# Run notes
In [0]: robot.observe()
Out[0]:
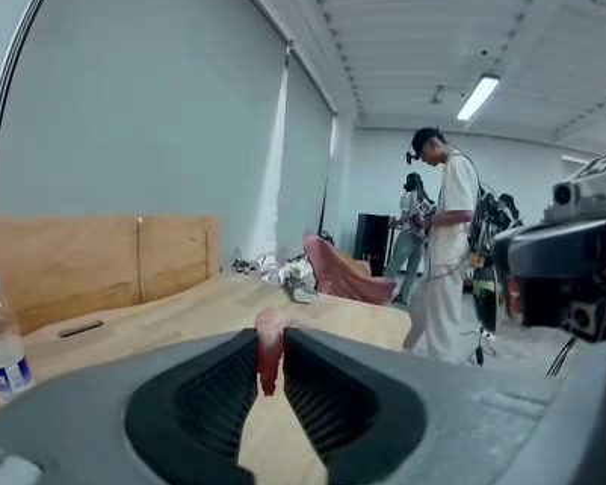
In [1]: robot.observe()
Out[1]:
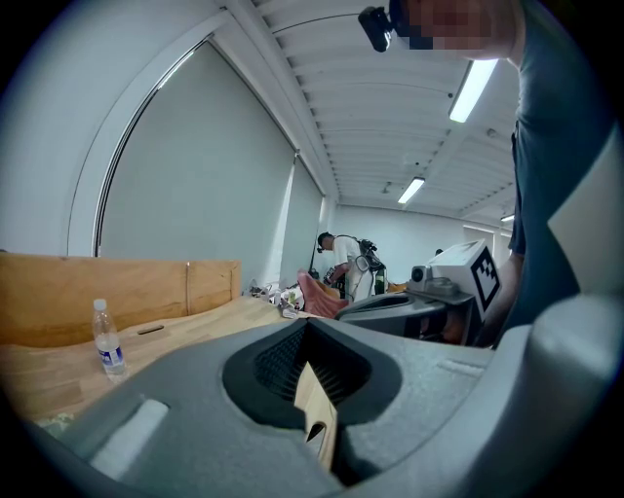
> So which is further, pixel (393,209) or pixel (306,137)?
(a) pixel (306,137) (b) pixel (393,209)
(b)
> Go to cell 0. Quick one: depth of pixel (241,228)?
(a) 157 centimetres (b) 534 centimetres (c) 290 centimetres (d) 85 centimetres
(a)
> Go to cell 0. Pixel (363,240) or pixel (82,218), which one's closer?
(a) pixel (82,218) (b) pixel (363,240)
(a)
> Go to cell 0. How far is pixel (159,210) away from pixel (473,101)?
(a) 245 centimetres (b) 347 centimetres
(b)
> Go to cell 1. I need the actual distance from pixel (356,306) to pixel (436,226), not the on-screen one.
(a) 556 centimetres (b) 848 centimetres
(a)
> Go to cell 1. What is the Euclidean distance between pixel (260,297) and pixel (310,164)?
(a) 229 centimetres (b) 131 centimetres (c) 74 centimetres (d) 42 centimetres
(a)
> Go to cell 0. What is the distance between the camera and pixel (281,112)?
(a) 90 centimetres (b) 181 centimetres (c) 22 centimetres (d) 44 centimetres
(b)
